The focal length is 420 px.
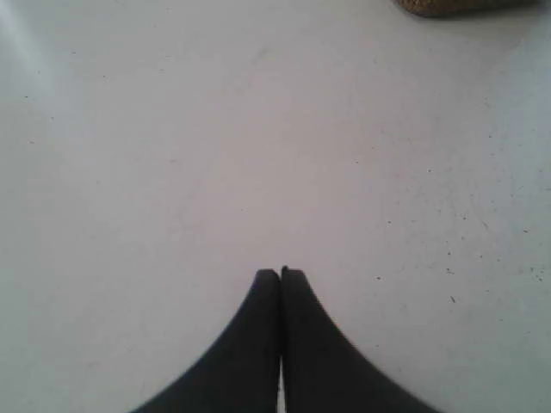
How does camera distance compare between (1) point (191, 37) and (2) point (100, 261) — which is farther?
(1) point (191, 37)

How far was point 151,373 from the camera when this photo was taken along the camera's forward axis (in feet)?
0.681

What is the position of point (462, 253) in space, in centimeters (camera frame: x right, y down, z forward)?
(10.7, 3.8, 24.2)

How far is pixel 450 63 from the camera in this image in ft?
1.227

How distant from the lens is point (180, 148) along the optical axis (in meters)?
0.317

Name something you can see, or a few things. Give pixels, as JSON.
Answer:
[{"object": "basket", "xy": [455, 8]}]

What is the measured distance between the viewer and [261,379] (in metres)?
0.067

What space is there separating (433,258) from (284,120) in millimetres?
155

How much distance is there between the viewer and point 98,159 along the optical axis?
0.314m

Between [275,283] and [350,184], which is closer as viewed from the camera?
[275,283]

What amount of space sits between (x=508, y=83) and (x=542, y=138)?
0.069 metres

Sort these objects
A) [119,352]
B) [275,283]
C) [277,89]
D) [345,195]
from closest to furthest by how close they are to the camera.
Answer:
[275,283] < [119,352] < [345,195] < [277,89]

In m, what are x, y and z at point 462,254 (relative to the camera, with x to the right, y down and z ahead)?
(0.107, 0.038, 0.242)

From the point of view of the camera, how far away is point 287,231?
10.24 inches

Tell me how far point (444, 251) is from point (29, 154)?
0.298 meters

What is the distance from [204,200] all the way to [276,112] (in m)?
0.104

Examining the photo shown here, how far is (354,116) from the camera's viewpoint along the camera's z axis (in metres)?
0.332

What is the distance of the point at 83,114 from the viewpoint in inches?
13.85
